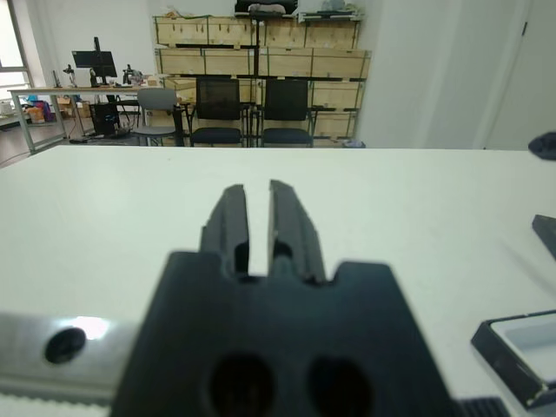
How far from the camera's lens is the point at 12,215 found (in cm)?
32.9

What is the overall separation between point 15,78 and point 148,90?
8.727 ft

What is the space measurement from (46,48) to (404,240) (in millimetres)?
4458

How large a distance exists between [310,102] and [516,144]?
1.893 m

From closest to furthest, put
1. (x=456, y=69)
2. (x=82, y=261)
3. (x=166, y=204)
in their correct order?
(x=82, y=261) < (x=166, y=204) < (x=456, y=69)

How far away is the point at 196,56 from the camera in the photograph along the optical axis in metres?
2.384

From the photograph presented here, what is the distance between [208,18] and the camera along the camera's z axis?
2290mm

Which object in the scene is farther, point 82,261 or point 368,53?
point 368,53

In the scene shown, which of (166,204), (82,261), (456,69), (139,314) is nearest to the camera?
(139,314)

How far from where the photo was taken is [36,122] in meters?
3.239

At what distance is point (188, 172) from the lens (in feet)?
1.537

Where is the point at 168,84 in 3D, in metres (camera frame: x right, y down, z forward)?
(-0.896, -1.158, 2.358)

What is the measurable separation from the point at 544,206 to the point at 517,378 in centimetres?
37.6

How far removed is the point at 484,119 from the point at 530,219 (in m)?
2.959

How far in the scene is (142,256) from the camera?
0.266 metres

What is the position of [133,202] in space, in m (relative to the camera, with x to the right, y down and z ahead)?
(-0.188, -0.010, 0.365)

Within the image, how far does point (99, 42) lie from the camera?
9.813ft

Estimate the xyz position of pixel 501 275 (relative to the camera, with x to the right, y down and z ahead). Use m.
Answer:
(0.235, 0.065, 0.250)

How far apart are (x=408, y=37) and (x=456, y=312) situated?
291.6 centimetres

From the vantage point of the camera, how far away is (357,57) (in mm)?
2427

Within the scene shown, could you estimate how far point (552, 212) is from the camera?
36.3 cm

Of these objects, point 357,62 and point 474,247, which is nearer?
point 474,247

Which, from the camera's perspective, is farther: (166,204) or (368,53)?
(368,53)
